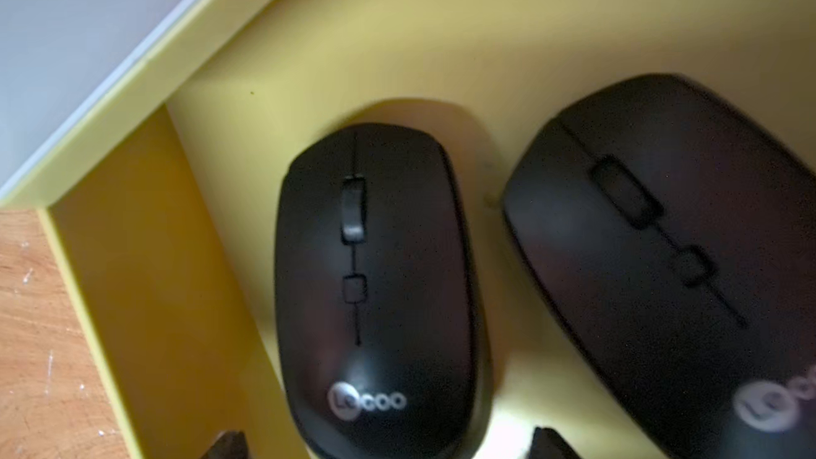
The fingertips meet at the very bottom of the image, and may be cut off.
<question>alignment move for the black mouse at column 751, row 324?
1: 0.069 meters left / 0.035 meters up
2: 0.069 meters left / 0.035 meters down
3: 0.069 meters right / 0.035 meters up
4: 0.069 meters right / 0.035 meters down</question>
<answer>3</answer>
